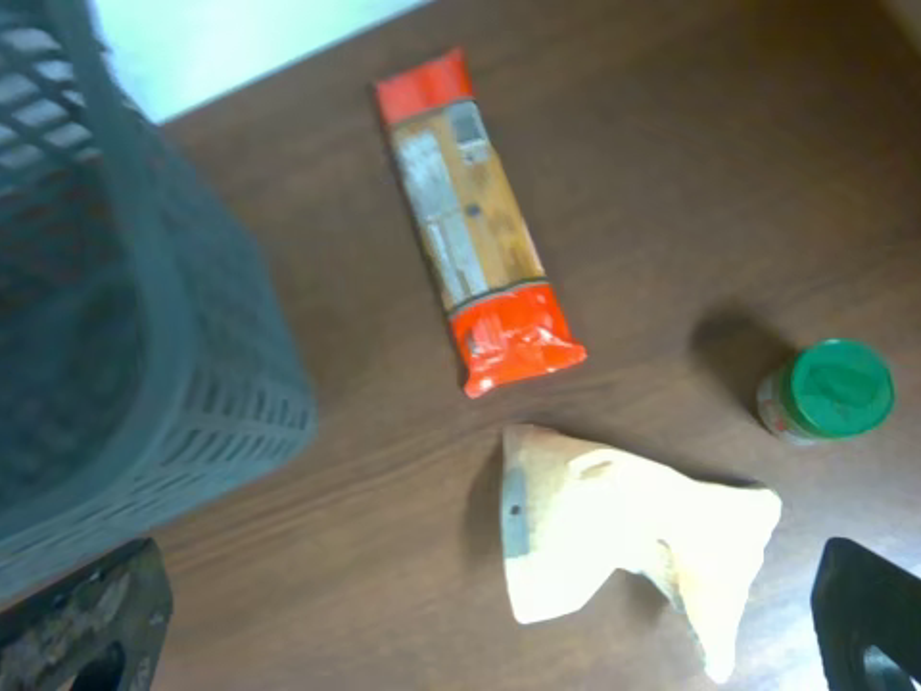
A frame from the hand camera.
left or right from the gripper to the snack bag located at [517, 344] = right
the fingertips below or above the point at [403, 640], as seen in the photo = above
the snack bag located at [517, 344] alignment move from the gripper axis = 1.3 cm to the right, 13.7 cm down
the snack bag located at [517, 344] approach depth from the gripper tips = 38.3 cm
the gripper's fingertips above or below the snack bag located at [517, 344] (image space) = below
